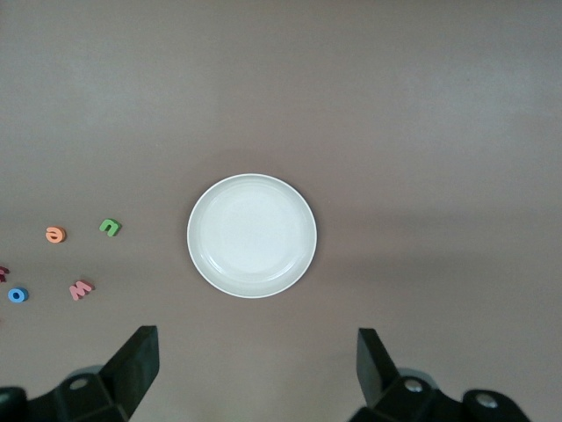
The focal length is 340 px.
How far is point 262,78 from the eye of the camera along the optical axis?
0.498 meters

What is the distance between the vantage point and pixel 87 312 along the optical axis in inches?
22.23

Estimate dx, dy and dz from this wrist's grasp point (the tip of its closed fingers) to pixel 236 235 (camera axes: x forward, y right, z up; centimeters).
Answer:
(37.6, -6.3, 2.4)

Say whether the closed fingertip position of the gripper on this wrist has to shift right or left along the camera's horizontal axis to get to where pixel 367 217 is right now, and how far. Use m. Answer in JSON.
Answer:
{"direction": "right", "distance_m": 0.146}

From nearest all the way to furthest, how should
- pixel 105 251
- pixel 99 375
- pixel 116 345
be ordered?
pixel 99 375 → pixel 105 251 → pixel 116 345

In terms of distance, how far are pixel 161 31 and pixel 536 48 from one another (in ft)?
1.807

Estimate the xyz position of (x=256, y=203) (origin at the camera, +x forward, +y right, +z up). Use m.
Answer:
(0.530, -0.041, 0.014)

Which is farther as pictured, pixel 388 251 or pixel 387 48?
pixel 388 251

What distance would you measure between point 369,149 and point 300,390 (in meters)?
0.437

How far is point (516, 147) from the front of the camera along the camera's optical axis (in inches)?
20.83

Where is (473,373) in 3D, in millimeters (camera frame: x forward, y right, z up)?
(606, 343, -289)

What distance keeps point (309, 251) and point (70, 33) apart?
18.46 inches

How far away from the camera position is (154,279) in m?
0.556

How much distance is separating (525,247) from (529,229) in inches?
1.19

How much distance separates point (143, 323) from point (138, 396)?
0.492 metres

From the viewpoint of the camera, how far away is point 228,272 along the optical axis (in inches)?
21.66

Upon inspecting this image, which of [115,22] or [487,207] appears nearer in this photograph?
[115,22]

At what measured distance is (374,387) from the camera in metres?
0.120

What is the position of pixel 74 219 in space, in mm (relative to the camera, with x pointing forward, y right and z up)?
(531, -329, -11)

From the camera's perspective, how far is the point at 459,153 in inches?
20.80

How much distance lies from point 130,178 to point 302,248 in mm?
288

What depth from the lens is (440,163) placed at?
531mm

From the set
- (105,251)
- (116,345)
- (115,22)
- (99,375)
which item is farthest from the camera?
(116,345)

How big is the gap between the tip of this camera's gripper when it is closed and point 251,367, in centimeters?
48.1

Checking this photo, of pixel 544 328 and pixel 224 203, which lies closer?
pixel 224 203

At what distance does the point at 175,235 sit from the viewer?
54.2 cm

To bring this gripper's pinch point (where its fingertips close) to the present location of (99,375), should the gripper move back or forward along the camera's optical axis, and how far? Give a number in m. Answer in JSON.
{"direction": "back", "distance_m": 0.052}
